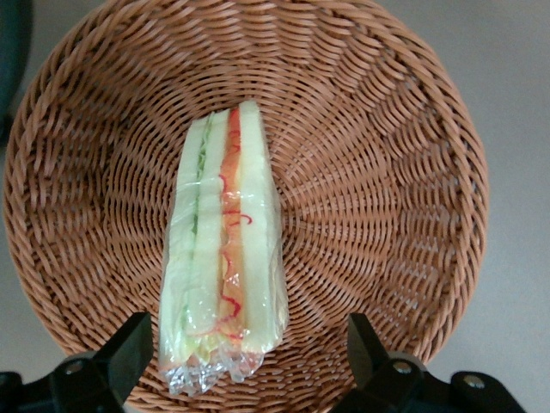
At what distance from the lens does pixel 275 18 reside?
19.6 cm

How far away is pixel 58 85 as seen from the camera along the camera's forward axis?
0.191m

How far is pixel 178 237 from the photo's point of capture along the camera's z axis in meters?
0.165

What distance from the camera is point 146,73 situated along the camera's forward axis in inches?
8.65

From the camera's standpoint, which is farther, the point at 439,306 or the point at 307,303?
the point at 307,303

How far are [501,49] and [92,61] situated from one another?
26.4 cm

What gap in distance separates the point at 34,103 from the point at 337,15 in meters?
0.181

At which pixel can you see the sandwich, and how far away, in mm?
(222, 259), 153 mm

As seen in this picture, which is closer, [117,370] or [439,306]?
[117,370]

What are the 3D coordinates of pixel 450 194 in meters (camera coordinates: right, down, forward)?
(0.105, -0.010, 0.201)

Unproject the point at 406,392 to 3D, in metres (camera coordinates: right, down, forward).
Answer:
(0.036, 0.051, 0.093)

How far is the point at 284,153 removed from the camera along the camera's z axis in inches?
9.21

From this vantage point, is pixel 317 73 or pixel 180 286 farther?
pixel 317 73

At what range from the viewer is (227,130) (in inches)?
7.92

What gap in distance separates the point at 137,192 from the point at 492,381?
231 mm

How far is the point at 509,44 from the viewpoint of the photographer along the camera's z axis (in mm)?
225

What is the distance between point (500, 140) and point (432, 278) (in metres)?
0.113

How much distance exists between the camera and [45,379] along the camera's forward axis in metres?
0.107
